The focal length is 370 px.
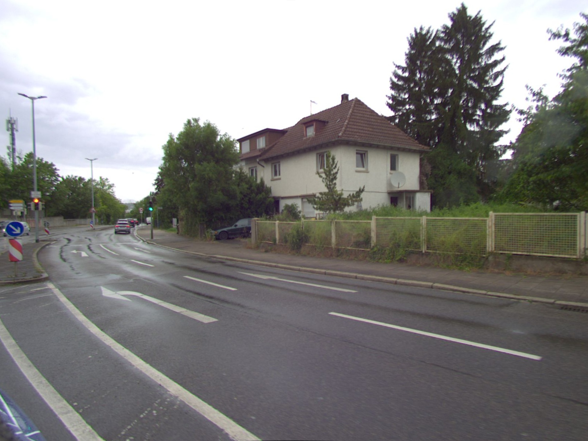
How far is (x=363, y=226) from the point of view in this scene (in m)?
13.1

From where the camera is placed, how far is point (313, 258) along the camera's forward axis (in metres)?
12.9

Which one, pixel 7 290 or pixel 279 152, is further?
pixel 279 152

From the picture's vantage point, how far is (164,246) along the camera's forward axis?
23334 millimetres

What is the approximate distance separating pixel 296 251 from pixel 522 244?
331 inches

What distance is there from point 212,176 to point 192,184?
525cm

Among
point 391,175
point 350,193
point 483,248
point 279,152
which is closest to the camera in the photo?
point 483,248

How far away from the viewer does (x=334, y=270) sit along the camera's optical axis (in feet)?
35.0

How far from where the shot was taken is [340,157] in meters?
22.4

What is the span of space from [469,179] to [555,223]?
25.1 m

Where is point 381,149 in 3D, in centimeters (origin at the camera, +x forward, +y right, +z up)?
(2438, 582, 457)

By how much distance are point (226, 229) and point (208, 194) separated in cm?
260

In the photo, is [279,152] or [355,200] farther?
[279,152]

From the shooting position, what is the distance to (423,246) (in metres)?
11.4

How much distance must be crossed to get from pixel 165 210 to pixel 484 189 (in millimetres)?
43255

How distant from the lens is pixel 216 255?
16440 mm

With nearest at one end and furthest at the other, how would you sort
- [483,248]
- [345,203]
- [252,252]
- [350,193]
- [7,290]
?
[7,290] < [483,248] < [252,252] < [345,203] < [350,193]

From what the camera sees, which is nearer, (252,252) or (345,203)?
(252,252)

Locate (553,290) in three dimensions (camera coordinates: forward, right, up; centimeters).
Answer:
(701, 496, -130)

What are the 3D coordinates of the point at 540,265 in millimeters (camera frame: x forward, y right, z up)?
(9049, 6086, -1085)

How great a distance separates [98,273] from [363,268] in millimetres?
7749

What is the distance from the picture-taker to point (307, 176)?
25146 millimetres

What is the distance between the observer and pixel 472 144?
32.4 metres
